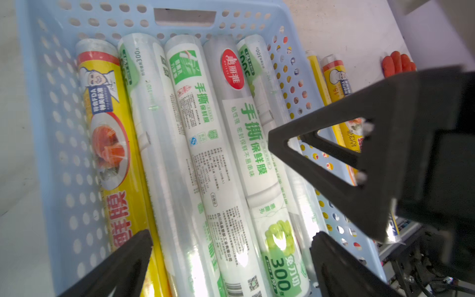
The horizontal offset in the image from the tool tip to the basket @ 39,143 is 12.5 centimeters to the left.
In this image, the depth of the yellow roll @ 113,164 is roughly 15.3 centimeters.
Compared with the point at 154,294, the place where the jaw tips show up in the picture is higher.
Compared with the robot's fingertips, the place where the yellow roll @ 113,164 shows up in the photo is higher.
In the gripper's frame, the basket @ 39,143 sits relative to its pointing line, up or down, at 4.1 centimeters up.
